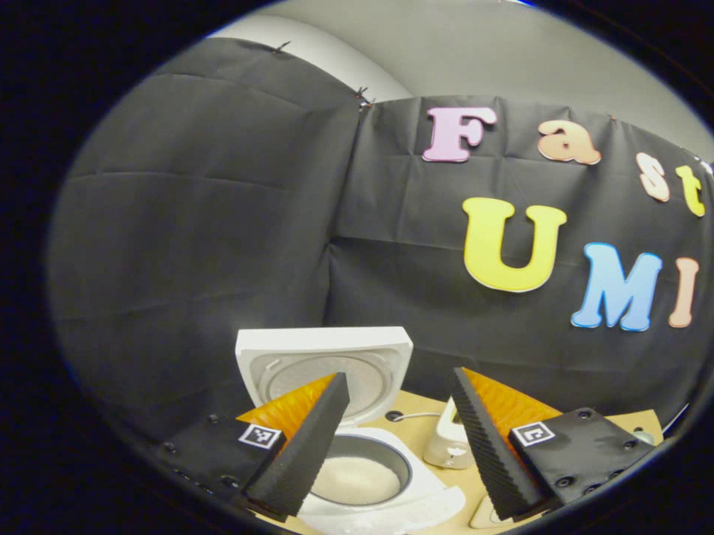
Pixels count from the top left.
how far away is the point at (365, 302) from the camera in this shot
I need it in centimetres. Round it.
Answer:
91 centimetres
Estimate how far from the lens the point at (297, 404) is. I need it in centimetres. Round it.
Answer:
10 centimetres
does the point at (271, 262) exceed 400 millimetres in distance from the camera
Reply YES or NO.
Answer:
YES
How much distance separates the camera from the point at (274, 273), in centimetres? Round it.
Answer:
80 centimetres
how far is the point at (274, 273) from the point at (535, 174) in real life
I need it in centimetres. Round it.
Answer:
99 centimetres
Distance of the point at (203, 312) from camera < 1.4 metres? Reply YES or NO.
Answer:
YES
